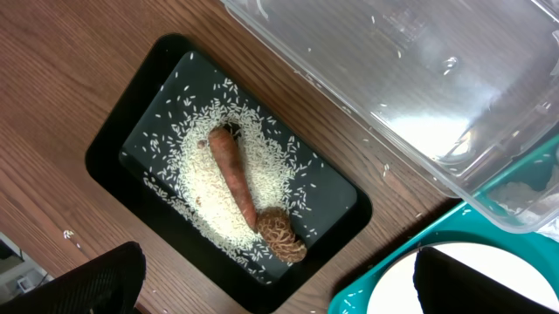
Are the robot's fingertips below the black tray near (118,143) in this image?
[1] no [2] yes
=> [2] yes
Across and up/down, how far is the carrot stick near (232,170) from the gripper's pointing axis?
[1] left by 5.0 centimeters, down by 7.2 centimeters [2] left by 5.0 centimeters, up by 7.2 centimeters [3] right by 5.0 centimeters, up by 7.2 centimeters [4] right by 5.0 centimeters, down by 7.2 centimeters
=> [1] left by 5.0 centimeters, down by 7.2 centimeters
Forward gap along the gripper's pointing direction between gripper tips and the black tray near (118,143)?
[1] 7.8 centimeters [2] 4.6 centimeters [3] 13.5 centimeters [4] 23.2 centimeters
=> [4] 23.2 centimeters
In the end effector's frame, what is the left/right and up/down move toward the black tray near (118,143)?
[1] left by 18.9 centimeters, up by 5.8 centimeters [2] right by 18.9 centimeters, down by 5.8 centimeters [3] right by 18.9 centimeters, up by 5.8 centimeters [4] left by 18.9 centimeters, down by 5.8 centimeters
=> [4] left by 18.9 centimeters, down by 5.8 centimeters
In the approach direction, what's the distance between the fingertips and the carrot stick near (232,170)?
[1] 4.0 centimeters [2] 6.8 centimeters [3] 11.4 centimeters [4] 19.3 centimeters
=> [4] 19.3 centimeters
